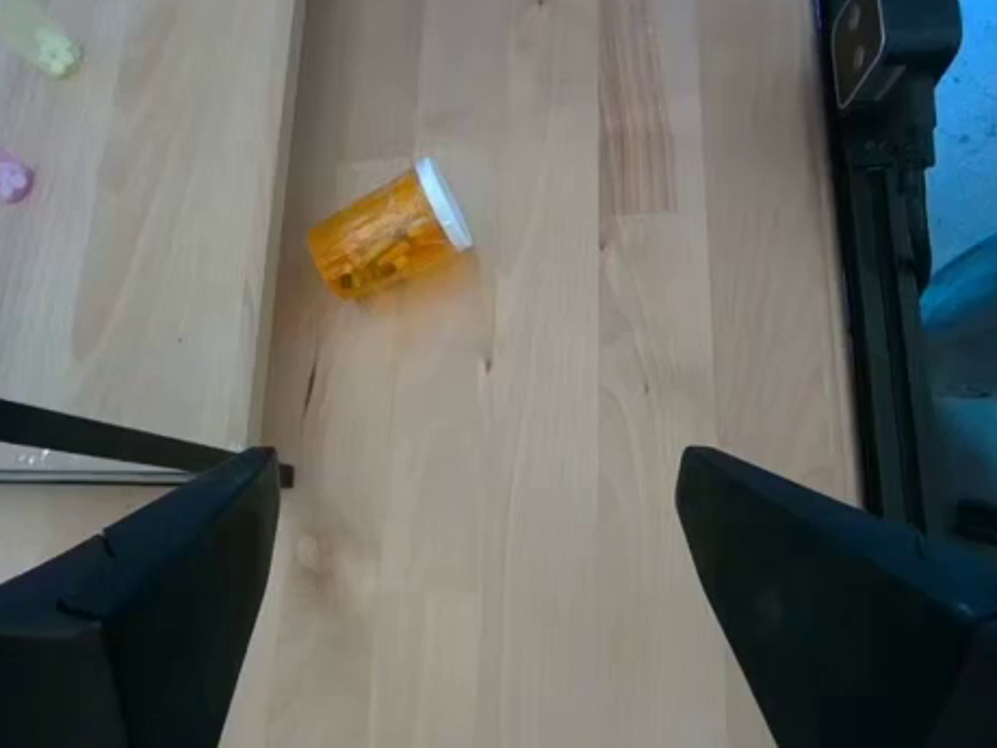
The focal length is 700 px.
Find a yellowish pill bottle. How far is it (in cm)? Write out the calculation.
Pixel: (395, 235)
Endpoints: (326, 279), (453, 200)
Apparent size = sqrt((453 - 326)**2 + (279 - 200)**2) = 150 px
Real size ~ 6.9 cm
Depth = focal length * real size / apparent size = 700 * 6.9 / 150 = 32.2 cm
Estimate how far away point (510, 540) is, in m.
0.300
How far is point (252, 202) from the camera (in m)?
0.332
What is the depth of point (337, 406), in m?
0.339
